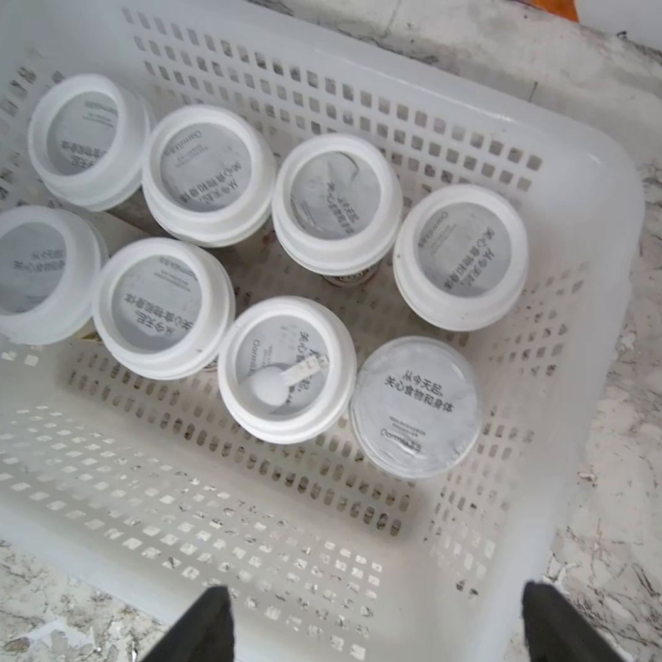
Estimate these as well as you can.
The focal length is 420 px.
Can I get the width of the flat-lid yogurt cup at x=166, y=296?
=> 7.1 cm.
